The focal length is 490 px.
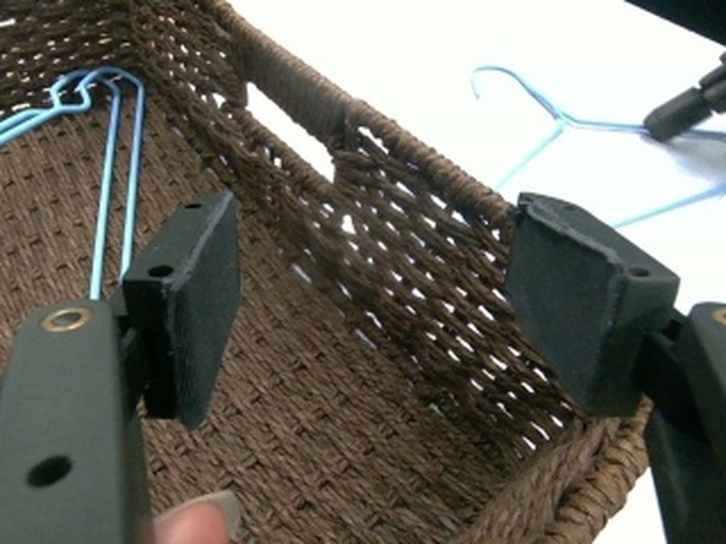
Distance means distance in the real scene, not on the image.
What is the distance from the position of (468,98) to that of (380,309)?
0.821 feet

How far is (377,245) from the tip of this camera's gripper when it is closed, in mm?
111

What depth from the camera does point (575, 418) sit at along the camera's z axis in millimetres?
169

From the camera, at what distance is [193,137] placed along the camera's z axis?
1.063ft

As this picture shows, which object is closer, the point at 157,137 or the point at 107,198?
the point at 107,198

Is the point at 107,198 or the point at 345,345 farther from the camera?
the point at 107,198

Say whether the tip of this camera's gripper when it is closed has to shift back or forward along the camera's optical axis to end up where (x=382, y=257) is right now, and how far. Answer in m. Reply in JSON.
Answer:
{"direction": "forward", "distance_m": 0.112}

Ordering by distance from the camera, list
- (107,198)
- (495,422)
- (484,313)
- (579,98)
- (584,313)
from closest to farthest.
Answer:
(584,313) → (484,313) → (495,422) → (107,198) → (579,98)

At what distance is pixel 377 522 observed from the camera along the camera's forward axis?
20.3 centimetres

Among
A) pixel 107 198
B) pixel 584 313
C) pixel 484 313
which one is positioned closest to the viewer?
pixel 584 313

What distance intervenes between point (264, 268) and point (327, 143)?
90mm

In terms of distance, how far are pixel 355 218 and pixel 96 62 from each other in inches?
9.81

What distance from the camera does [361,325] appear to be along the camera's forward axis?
257mm

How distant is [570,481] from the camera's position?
11.7 centimetres

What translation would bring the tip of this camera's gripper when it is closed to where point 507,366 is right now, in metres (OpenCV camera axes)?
(0.054, 0.040, 0.081)

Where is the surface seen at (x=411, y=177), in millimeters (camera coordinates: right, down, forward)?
(18, -36, 189)

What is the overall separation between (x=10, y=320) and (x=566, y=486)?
253 mm

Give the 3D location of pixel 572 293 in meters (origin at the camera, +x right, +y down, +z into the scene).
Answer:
(0.039, 0.004, 0.092)

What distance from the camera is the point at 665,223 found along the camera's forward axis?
34.7 centimetres

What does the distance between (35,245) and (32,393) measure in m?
0.250

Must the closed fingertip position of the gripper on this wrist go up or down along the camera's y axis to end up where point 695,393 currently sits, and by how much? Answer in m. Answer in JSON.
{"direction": "down", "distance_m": 0.021}

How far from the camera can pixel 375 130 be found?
19.3 cm

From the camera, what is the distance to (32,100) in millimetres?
324

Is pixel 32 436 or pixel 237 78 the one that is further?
pixel 237 78

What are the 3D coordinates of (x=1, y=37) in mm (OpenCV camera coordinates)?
(-222, -144, 290)

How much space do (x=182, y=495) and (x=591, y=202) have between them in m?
0.313

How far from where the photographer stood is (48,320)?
0.241ft
